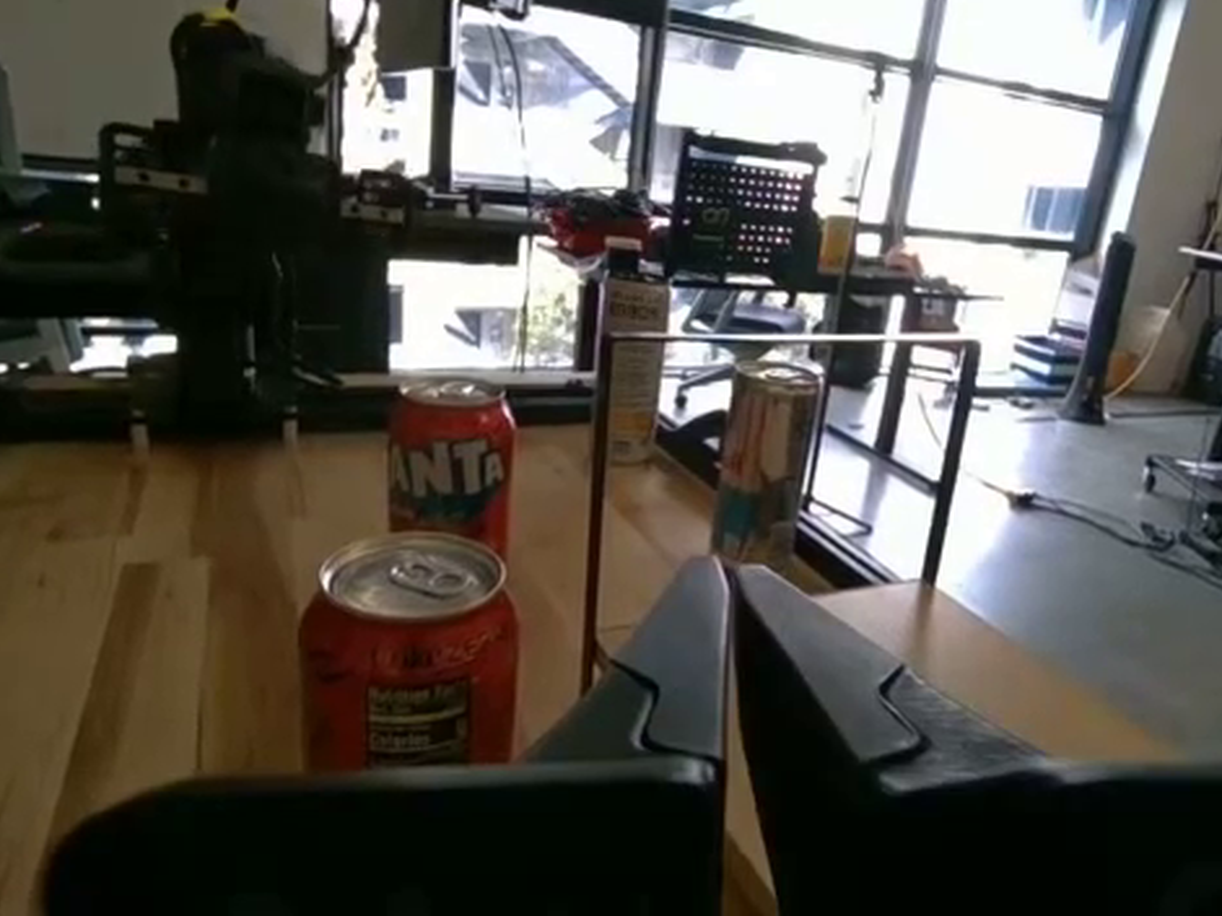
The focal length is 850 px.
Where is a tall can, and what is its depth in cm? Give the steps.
Position in the image: (769, 434)
Edge pixels: (722, 454), (806, 470)
Span in pixels = √((806 - 722)² + (470 - 454)²) = 86 px
Actual span ≈ 5.1 cm
Depth = focal length × actual span / span in pixels = 850 × 5.1 / 86 = 50.4 cm
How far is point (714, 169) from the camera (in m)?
2.44
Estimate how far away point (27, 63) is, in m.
2.18
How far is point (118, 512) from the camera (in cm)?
53.4
